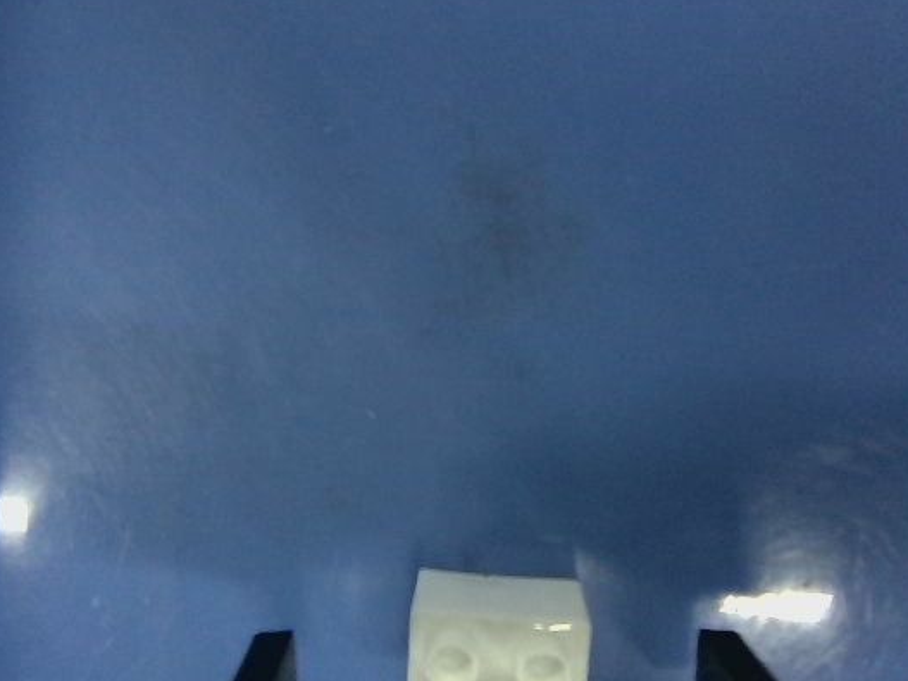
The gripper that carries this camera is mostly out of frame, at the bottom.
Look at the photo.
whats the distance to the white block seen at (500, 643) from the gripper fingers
~0.018 meters

